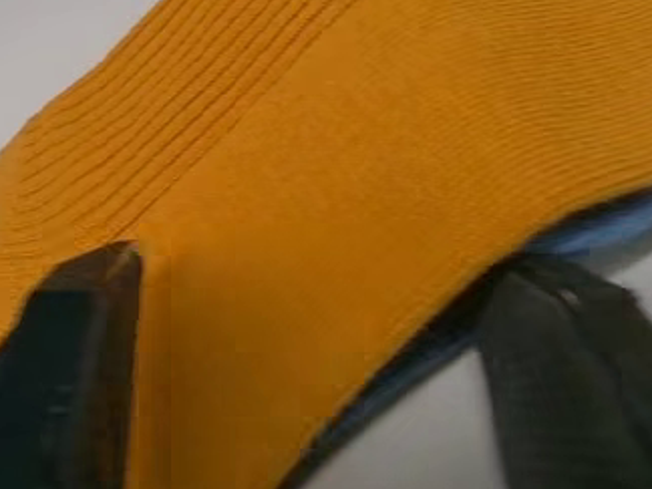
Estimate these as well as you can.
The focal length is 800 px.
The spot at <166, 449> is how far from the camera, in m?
0.094 m
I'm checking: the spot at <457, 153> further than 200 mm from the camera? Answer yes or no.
No
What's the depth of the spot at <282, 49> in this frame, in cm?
10.7 cm
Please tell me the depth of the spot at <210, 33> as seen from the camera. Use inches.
4.3 in
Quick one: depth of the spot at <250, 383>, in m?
0.094 m
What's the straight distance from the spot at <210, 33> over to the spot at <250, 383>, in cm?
4.9 cm
